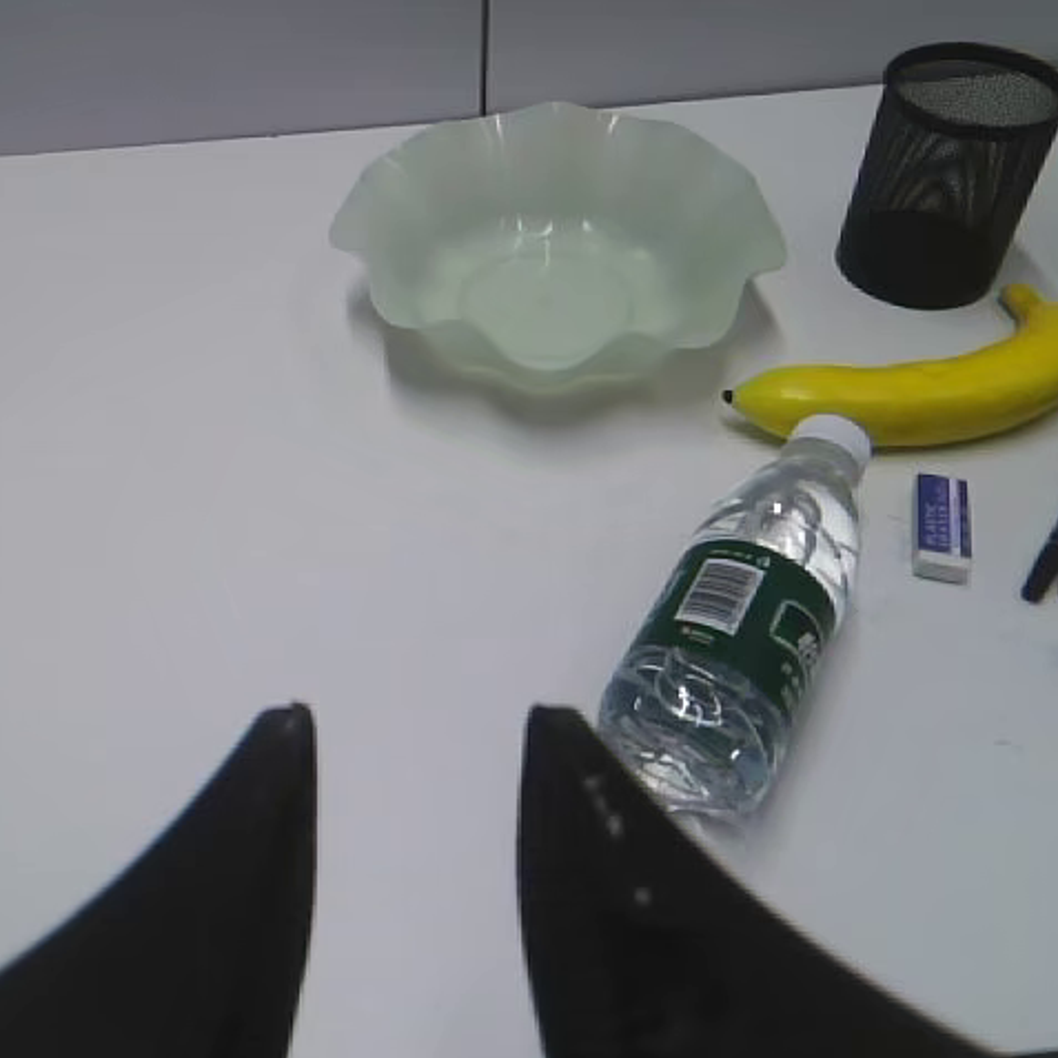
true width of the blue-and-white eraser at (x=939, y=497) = 0.8 inches
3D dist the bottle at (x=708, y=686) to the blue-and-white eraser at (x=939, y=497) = 6.9 inches
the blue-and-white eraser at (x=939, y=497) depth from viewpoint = 17.8 inches
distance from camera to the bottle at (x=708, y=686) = 13.5 inches
